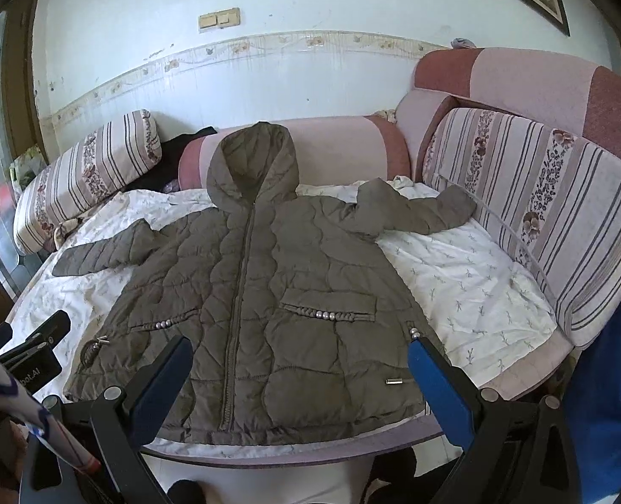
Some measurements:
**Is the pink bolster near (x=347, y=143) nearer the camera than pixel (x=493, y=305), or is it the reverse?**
Pixel (x=493, y=305).

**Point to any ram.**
Can't see any ram.

